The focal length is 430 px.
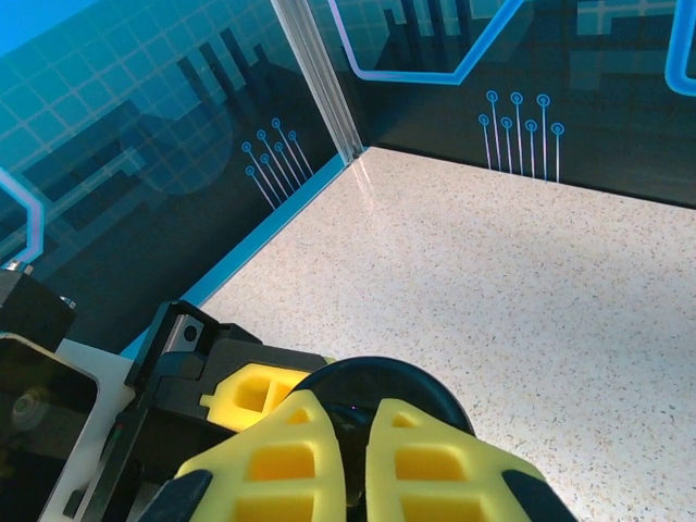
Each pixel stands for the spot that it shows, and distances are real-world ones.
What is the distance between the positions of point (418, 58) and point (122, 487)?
657mm

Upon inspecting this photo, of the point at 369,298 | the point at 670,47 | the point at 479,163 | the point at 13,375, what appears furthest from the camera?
the point at 479,163

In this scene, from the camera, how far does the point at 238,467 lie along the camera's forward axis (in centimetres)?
6.5

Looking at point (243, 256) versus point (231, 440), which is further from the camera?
point (243, 256)

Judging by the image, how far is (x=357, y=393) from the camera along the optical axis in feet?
0.322

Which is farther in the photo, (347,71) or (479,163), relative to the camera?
(347,71)

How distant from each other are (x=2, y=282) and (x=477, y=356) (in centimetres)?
45.0

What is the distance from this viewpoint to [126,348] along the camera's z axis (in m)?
0.719

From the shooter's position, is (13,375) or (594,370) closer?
(13,375)

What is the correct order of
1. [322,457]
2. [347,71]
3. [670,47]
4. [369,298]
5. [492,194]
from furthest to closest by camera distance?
[347,71], [492,194], [369,298], [670,47], [322,457]

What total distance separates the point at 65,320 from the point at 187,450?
57 mm

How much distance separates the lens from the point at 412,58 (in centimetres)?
64.1

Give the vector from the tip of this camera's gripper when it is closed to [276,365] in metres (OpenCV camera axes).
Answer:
(-0.024, -0.004, 0.037)

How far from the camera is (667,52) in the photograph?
0.420m

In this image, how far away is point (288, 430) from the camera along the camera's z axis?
0.076 metres

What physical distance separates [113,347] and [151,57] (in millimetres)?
463

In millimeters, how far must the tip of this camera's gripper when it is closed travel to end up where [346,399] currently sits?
6

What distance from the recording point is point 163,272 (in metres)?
0.727

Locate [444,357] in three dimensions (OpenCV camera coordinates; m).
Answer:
(0.109, 0.106, 0.491)

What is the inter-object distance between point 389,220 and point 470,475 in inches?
24.93

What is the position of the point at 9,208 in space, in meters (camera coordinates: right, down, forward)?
(-0.448, -0.075, 0.555)

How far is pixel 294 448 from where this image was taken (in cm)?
7.1

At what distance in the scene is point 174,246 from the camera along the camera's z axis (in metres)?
0.724

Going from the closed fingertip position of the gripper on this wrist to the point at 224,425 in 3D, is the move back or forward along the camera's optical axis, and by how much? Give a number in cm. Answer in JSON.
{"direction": "forward", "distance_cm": 2.9}

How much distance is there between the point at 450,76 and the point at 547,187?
21.4cm

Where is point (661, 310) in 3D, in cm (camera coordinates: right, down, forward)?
(32.4, 4.7, 43.8)

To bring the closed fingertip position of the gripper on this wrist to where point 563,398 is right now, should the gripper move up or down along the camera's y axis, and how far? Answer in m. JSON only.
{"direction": "down", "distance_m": 0.096}
